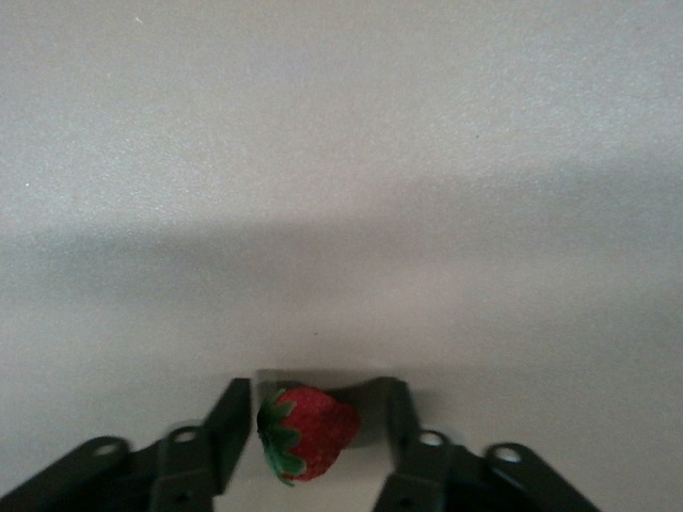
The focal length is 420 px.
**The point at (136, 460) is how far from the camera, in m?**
The point at (136, 460) sits about 0.111 meters away.

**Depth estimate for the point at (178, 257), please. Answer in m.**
0.153 meters, roughly.

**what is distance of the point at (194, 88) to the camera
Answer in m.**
Its depth is about 0.142 meters.

